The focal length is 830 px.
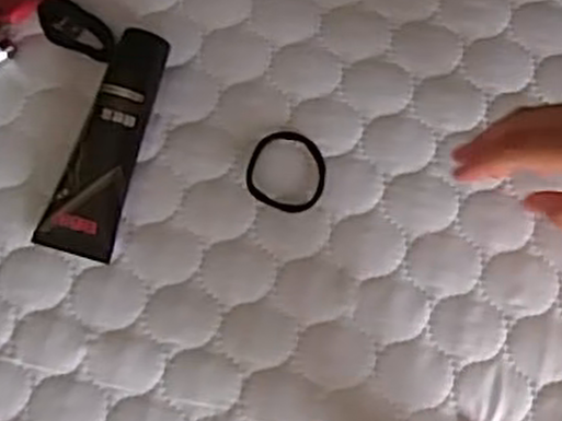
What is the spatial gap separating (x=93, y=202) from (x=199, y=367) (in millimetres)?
110

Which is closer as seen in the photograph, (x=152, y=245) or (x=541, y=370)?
(x=541, y=370)

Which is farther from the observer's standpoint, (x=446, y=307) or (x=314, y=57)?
(x=314, y=57)

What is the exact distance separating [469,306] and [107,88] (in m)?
0.236

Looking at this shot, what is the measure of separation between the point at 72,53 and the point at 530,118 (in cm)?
28.0

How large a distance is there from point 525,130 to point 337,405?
0.175 meters

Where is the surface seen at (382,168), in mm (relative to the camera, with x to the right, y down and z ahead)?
(58, -24, 473)

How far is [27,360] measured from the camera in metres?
0.482

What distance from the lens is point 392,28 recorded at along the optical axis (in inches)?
19.53

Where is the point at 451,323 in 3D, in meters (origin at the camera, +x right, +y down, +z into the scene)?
(0.093, 0.061, 0.443)

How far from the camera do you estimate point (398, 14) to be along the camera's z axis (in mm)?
497

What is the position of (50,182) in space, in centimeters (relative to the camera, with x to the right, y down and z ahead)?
(-12.9, -1.6, 50.8)

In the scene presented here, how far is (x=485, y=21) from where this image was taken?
0.488m

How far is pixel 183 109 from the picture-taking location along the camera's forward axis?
50.7cm

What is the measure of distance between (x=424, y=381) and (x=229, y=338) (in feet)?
0.356

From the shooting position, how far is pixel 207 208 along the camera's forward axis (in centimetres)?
48.6

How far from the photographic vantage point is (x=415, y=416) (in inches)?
17.15

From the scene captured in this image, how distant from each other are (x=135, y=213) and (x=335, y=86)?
0.445 feet

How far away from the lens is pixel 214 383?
459 millimetres

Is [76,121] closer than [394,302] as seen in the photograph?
No

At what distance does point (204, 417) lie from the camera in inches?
17.94
